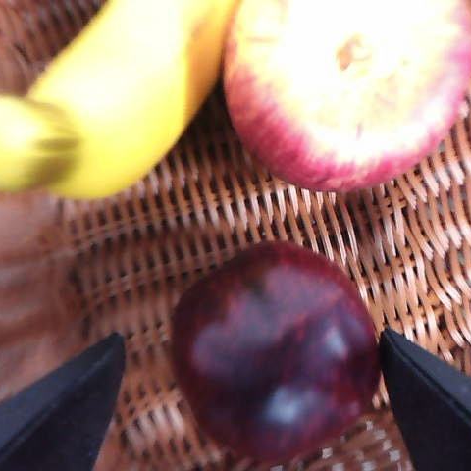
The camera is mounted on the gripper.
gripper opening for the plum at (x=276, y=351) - 53 mm.
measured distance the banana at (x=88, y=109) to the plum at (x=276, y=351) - 71 mm.
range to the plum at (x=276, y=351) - 107 mm.
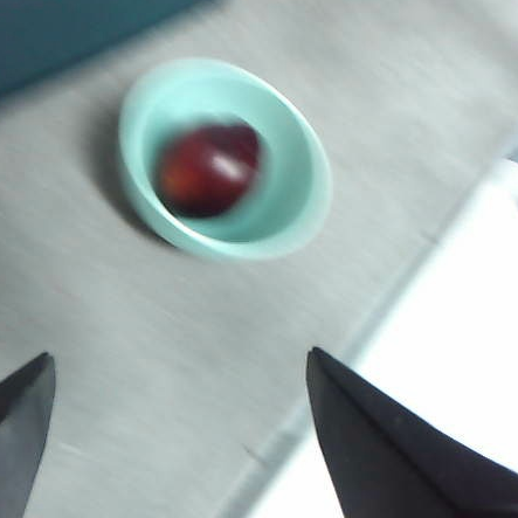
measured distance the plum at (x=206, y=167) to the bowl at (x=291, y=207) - 61 mm.
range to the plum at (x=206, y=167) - 301 mm.
